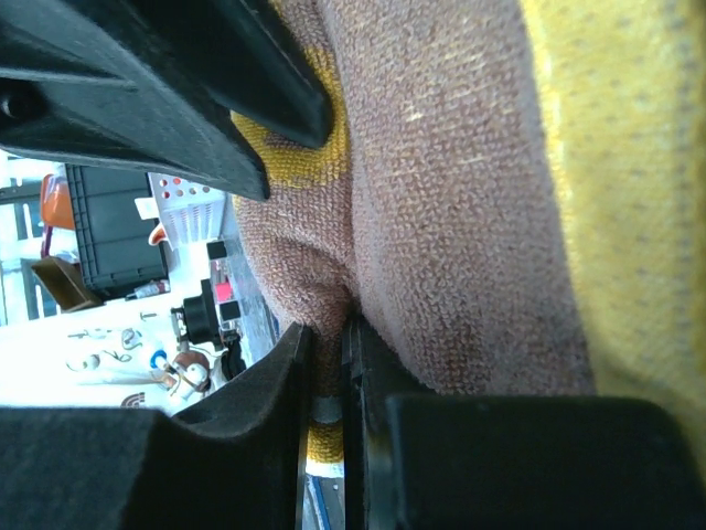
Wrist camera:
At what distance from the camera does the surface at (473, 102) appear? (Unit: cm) 8.7 centimeters
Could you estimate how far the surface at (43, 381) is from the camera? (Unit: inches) 47.5 inches
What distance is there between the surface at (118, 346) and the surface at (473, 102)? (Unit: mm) 1357 millimeters
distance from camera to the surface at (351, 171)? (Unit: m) 0.125 meters
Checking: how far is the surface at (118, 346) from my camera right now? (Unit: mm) 1259 millimeters
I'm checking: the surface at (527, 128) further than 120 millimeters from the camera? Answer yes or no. no
